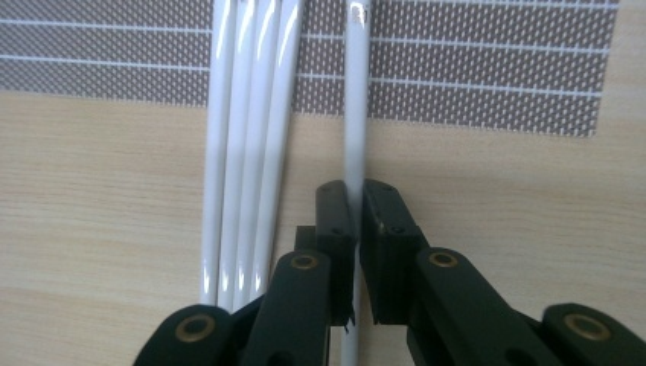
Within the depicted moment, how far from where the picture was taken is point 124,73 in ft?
0.398

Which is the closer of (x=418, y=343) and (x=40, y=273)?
(x=418, y=343)

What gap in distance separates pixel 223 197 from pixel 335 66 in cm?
6.1

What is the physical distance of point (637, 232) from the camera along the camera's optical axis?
0.106 metres

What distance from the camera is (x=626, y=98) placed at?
3.99 inches

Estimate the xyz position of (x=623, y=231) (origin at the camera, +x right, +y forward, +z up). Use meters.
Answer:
(0.098, 0.107, -0.016)

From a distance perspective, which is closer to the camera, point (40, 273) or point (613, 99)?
point (613, 99)

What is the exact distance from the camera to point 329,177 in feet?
0.385

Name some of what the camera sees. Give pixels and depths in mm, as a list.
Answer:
- mat [488,69]: 105 mm
- single white rod [355,92]: 103 mm

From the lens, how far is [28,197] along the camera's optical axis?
0.134 m

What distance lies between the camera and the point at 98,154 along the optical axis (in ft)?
0.419

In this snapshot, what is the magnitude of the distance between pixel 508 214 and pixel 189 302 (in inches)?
4.84

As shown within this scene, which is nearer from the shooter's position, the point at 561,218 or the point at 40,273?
the point at 561,218

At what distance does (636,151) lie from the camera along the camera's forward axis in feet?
0.339

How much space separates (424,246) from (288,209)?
5.8cm

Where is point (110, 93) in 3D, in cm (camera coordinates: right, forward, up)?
(-7.9, 12.3, 3.3)

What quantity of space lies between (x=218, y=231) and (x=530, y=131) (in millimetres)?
113

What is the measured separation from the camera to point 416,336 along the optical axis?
2.81 inches
